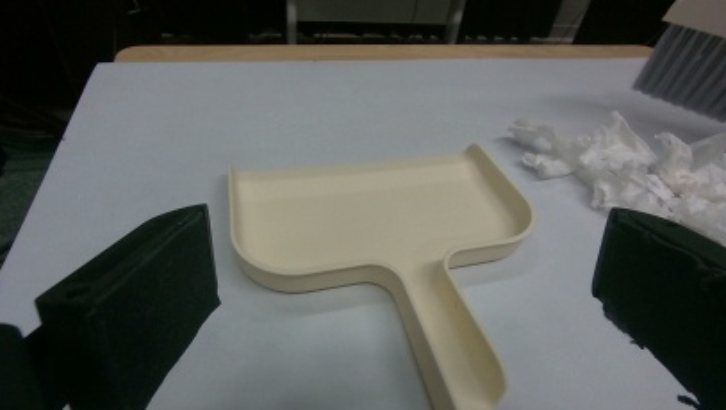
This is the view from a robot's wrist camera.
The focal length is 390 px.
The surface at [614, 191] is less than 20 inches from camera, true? Yes
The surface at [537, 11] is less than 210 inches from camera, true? Yes
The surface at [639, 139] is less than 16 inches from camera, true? Yes
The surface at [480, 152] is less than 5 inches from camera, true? No
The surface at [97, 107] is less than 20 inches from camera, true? Yes
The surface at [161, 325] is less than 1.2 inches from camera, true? No
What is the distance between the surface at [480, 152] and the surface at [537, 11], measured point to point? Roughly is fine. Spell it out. Ninety-four inches
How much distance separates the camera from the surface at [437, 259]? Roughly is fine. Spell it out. Nine inches
